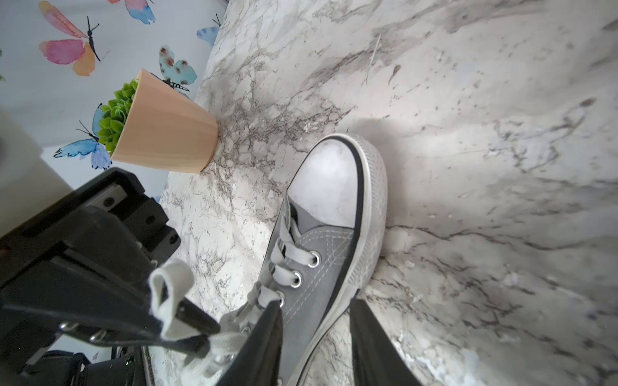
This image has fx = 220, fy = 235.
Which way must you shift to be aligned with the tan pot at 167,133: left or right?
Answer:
Left.
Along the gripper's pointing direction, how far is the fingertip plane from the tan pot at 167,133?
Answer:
25.7cm.
